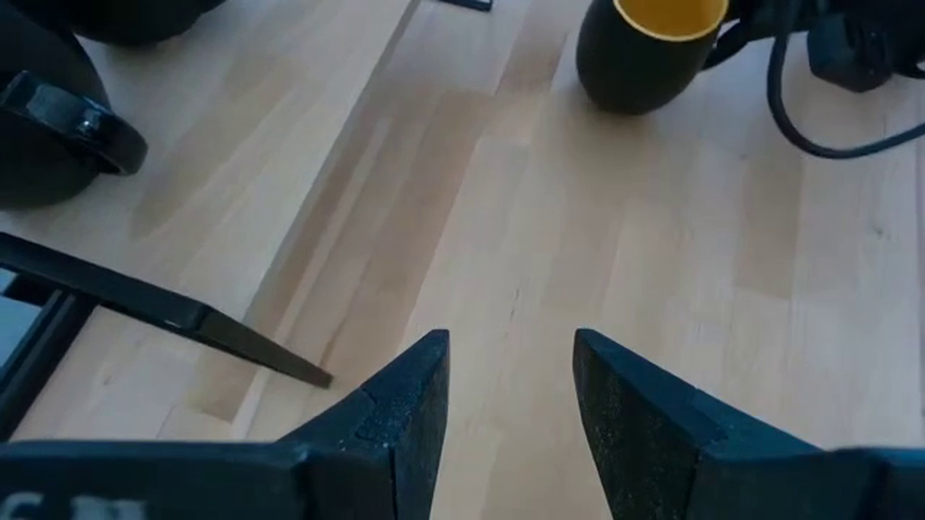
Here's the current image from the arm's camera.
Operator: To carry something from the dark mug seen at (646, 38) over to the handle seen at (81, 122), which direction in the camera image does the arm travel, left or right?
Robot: left
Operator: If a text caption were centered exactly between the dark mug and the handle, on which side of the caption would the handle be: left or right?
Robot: left
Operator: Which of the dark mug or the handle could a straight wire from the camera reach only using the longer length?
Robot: the dark mug
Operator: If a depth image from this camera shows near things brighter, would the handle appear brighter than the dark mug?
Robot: yes
